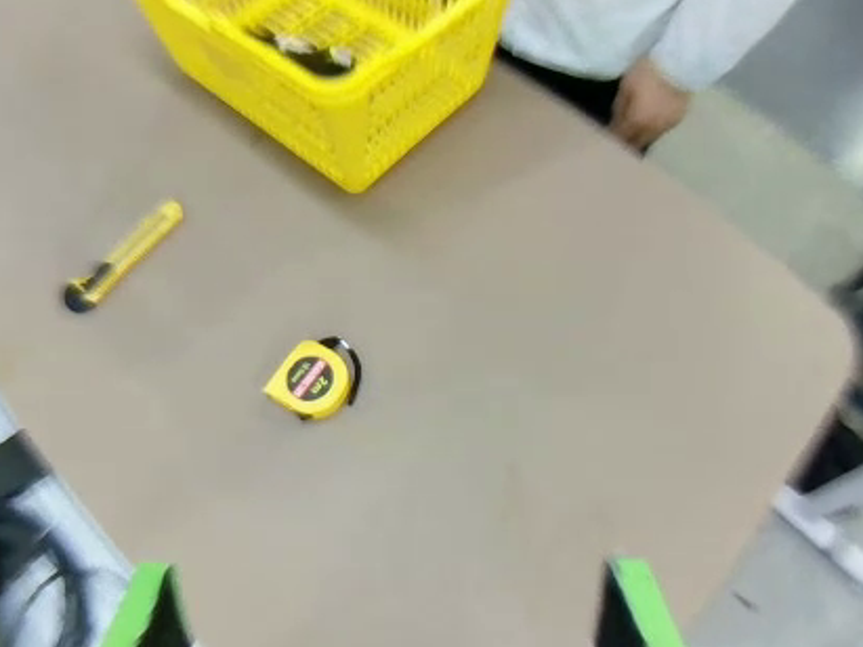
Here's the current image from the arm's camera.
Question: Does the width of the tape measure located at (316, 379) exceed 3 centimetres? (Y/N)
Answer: Y

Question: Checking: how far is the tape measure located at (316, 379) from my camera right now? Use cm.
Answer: 61.6 centimetres

